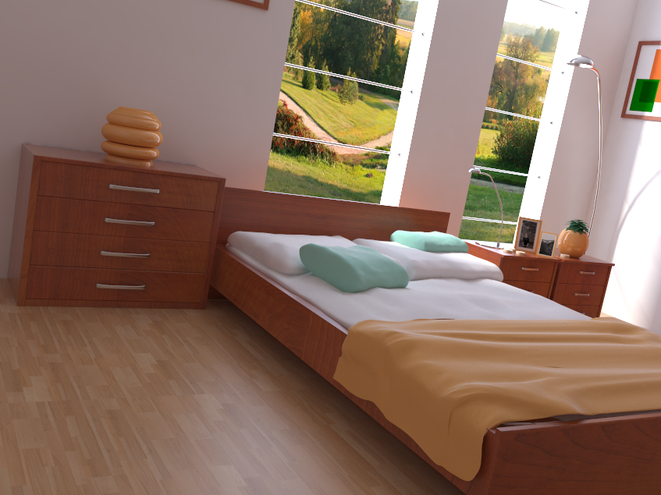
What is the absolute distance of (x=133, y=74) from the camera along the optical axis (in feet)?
10.5

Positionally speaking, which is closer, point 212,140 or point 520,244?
point 212,140

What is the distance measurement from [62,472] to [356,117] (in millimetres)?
4865

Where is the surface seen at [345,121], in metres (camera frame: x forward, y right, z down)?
(6.12, 0.13, -1.12)

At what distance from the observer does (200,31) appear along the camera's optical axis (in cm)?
329

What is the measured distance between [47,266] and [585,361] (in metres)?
2.08

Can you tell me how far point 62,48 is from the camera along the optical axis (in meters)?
3.01

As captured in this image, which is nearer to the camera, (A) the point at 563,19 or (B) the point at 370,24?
(A) the point at 563,19

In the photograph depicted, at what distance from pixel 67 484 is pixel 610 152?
169 inches

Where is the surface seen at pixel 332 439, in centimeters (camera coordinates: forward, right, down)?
(213, 0, 59)

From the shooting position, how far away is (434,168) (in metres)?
4.20

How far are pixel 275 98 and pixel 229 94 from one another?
260mm

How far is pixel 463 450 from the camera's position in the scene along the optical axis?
1.75 metres

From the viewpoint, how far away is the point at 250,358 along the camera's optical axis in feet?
8.83

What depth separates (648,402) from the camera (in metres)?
2.05

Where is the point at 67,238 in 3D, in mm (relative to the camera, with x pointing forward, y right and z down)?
(2821, -1081, -39)

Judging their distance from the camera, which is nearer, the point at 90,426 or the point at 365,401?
the point at 90,426

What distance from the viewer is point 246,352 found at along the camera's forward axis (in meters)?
2.74

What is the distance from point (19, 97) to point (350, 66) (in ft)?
11.6

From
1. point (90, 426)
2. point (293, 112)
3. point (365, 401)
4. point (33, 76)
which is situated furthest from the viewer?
point (293, 112)

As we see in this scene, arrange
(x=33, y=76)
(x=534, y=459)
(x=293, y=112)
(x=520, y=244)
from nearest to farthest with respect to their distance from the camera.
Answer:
1. (x=534, y=459)
2. (x=33, y=76)
3. (x=520, y=244)
4. (x=293, y=112)

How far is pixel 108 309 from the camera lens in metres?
2.96

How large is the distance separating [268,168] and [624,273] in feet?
9.59
